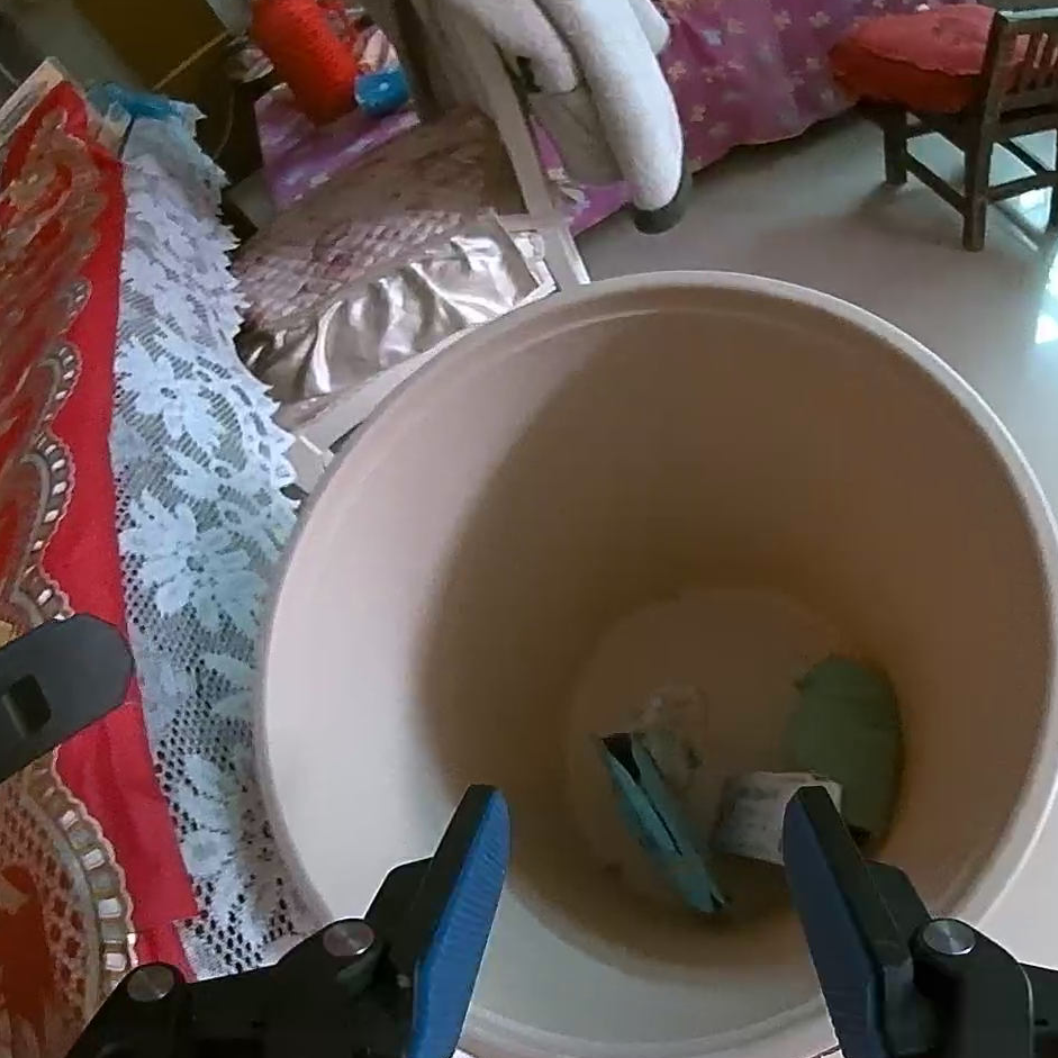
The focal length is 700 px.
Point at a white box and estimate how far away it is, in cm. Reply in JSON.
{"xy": [753, 816], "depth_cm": 33.9}
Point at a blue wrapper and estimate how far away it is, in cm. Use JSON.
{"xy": [663, 828], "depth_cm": 35.4}
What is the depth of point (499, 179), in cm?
66.7
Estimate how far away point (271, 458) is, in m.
0.477
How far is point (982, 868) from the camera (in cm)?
15.0
